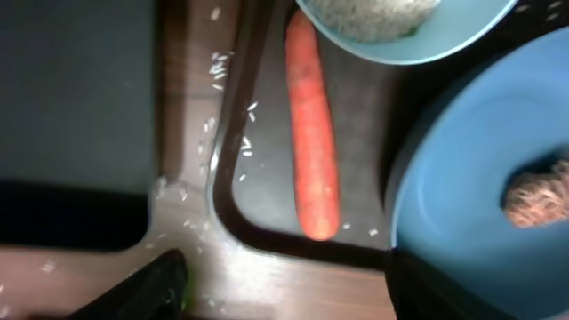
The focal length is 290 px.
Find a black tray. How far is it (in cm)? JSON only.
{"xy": [380, 94], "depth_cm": 18.5}
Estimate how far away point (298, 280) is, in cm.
22.9
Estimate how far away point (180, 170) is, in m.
0.19
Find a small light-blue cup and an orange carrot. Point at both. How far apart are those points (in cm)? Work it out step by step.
Small light-blue cup: at (463, 19), depth: about 14.3 cm
Orange carrot: at (316, 194), depth: about 17.6 cm
Offset across the image: about 11.5 cm
Depth offset = 17.6 - 14.3 = 3.3 cm
Total distance = sqrt(offset across the image^2 + depth offset^2) = sqrt(11.5^2 + 3.3^2) = 12.0 cm
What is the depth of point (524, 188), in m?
0.20
